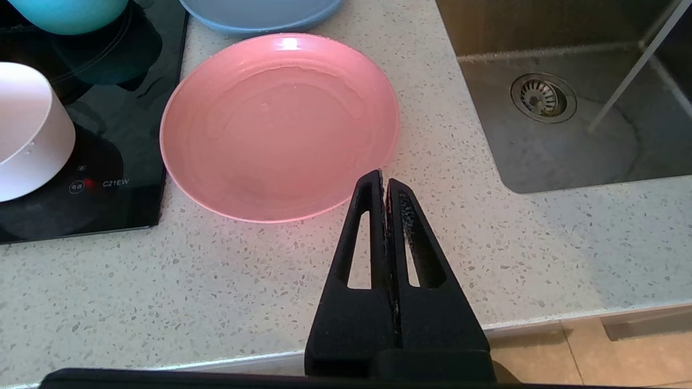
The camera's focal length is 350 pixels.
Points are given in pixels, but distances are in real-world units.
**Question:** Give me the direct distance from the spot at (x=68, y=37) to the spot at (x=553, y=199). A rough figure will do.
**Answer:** Around 53 centimetres.

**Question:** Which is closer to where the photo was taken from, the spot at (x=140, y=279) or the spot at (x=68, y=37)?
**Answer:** The spot at (x=140, y=279).

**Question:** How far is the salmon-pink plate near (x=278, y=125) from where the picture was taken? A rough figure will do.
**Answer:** Around 34 centimetres.

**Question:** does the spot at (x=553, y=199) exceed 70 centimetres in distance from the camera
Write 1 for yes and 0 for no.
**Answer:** 0

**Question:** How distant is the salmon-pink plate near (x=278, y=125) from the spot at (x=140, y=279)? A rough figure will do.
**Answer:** Around 18 centimetres.

